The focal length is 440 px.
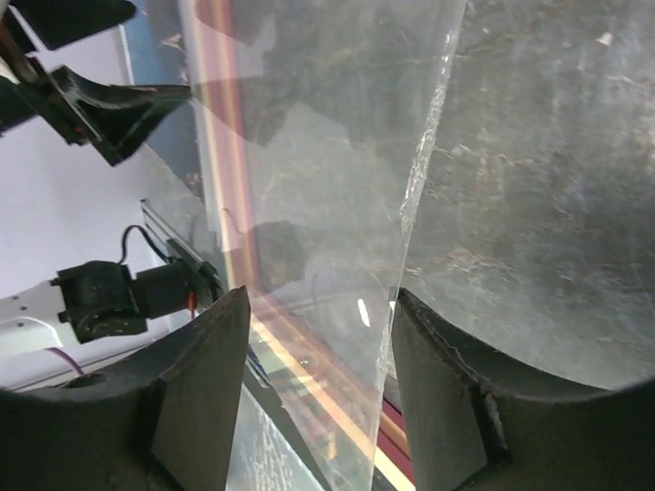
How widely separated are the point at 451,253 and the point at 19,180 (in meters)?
0.768

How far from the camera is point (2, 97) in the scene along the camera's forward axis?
277mm

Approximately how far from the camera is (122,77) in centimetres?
72.7

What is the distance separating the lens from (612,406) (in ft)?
0.127

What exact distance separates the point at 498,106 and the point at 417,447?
0.338 ft

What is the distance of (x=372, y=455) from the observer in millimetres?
260

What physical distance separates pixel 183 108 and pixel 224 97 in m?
0.114

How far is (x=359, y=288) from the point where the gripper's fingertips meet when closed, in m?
0.090

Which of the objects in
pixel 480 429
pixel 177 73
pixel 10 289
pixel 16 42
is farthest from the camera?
pixel 10 289

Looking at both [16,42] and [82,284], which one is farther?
[82,284]

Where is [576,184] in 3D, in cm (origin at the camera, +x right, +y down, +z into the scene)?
(7.0, -1.7, 12.5)

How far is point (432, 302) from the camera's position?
190mm

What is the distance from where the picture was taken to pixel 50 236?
2.462 ft

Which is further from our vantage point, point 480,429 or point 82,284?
point 82,284

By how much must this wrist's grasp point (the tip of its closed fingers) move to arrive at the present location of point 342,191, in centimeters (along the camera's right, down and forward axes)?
(1.1, -4.5, 7.8)

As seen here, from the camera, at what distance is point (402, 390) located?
0.395 feet

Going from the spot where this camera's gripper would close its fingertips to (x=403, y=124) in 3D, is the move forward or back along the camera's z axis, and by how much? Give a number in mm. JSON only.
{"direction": "forward", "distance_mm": 28}

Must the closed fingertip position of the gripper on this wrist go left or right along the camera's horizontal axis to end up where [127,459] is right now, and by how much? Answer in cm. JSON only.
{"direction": "left", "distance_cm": 2.3}

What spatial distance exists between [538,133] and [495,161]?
0.017m

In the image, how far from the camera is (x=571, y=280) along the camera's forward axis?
133mm

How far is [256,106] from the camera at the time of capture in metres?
0.288

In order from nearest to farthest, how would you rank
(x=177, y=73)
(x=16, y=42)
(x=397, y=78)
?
(x=397, y=78)
(x=16, y=42)
(x=177, y=73)

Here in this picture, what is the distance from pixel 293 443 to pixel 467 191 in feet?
1.043

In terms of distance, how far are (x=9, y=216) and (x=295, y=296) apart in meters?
0.641

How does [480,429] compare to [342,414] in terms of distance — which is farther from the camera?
[342,414]

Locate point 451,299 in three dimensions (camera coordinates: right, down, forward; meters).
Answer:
(0.050, 0.022, 0.179)

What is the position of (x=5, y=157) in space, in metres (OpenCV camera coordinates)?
(-0.505, -0.139, 0.684)
